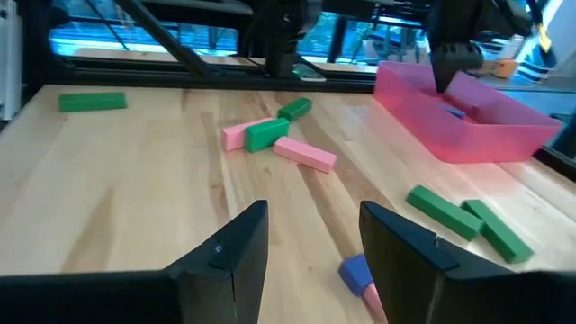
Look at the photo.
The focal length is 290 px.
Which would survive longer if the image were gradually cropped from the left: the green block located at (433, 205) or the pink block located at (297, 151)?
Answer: The green block
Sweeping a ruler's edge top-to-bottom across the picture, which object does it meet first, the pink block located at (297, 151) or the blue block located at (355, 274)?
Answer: The pink block
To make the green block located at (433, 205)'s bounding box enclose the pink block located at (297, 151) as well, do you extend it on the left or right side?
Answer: Left
